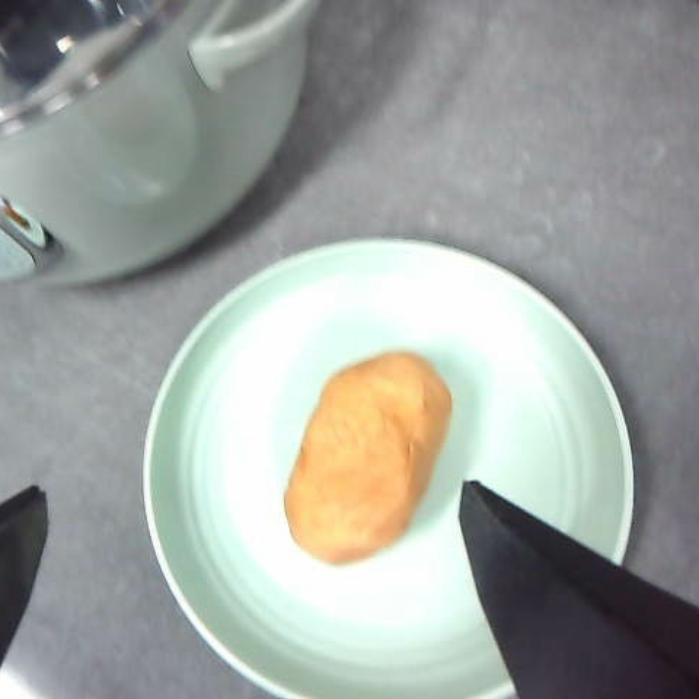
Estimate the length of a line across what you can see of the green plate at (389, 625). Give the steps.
Real size ≈ 19.8 cm
Opposite edges: (144, 469), (631, 469)
Size in the image = 631 - 144 = 487 px
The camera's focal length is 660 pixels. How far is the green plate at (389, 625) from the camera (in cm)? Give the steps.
Depth = focal length × real size / size in the image = 660 × 19.8 / 487 = 26.8 cm
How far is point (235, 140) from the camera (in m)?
0.30
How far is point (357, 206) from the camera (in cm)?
34.6
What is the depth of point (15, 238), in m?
0.29
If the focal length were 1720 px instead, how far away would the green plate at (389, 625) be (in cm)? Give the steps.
Depth = focal length × real size / size in the image = 1720 × 19.8 / 487 = 69.9 cm
